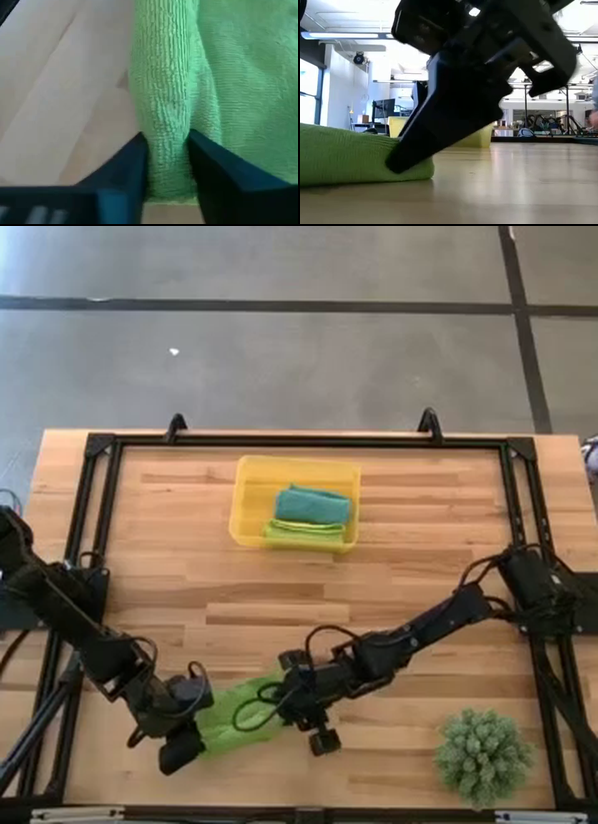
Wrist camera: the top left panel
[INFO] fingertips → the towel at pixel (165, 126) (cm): 1.4
